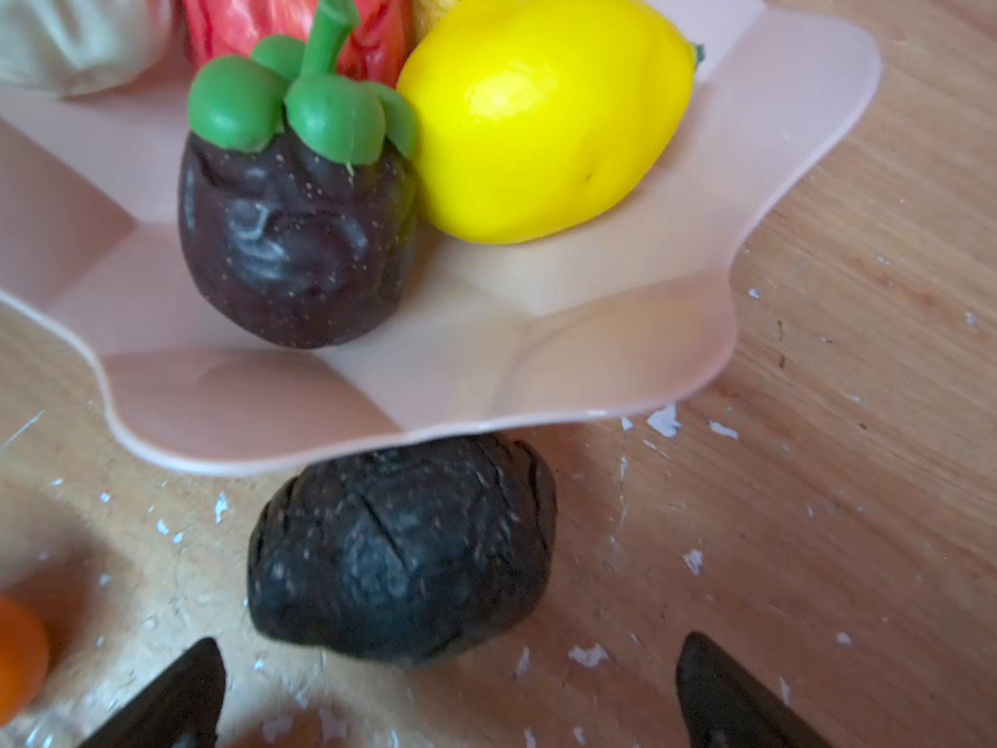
Question: Is the target, the avocado near [400, 550], left or right of where the fingers are?
Answer: Left.

Question: In the hand cam, gripper up or down to aim squarely at the avocado near [400, 550]?
Answer: Up.

Question: how far forward must the claw go to be level with the avocado near [400, 550]
Answer in centimeters.
Answer: Roughly 1.2 centimeters.

